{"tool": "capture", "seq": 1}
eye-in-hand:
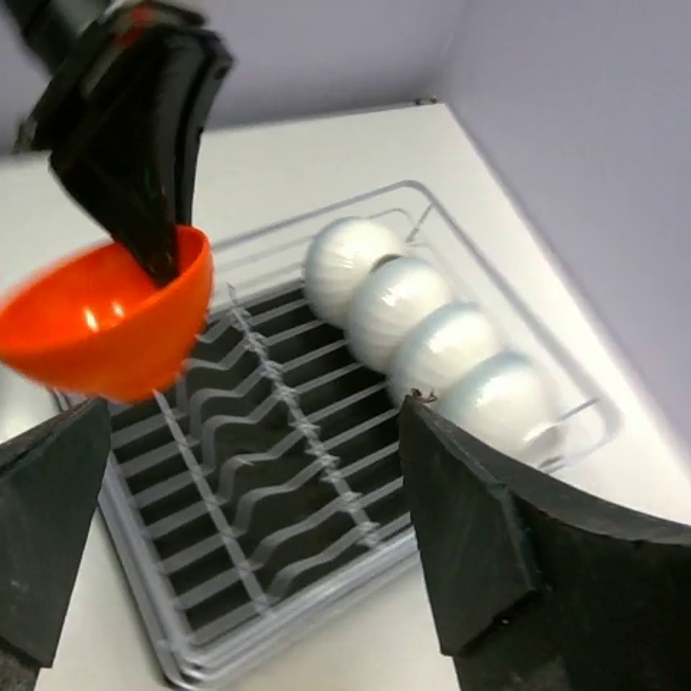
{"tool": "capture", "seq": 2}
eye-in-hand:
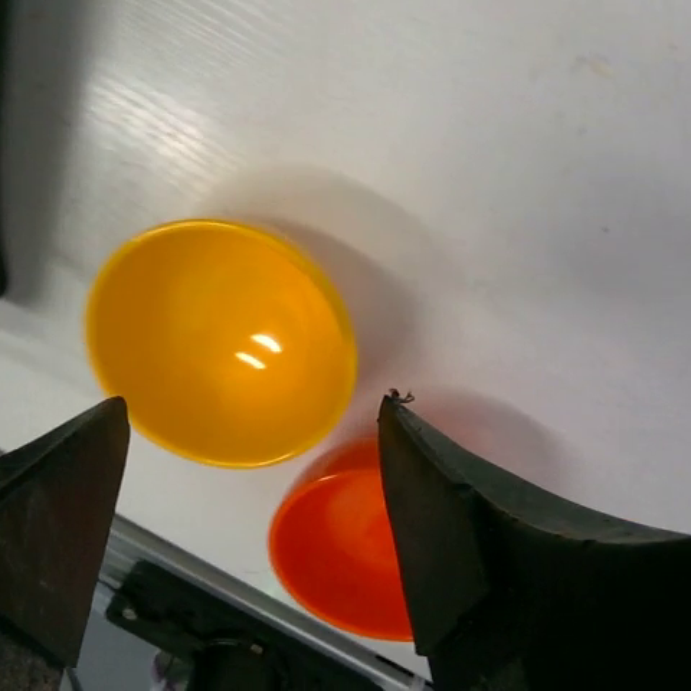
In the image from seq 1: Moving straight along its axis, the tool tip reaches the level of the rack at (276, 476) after 6 in.
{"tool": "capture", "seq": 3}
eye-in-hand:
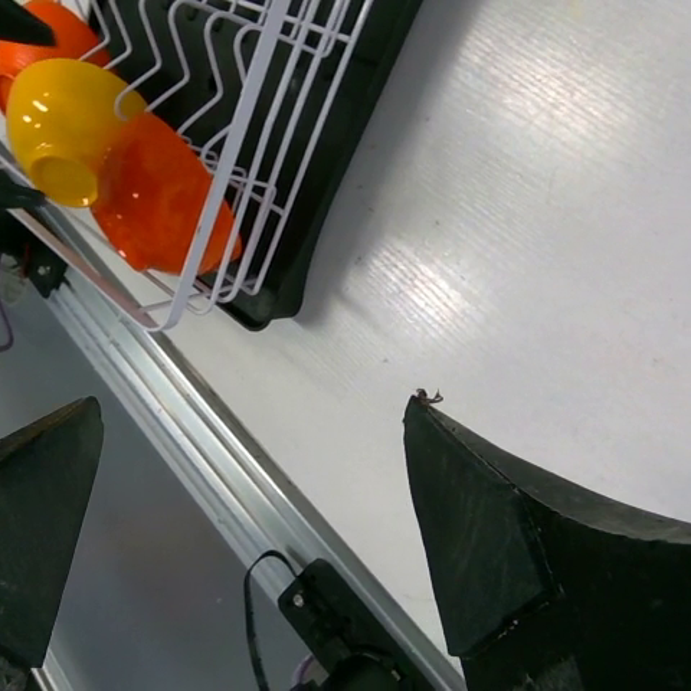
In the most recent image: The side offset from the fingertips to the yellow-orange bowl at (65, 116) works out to 5 in left.
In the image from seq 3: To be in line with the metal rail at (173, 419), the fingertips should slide 4 in left.
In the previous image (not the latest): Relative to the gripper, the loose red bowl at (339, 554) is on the right.
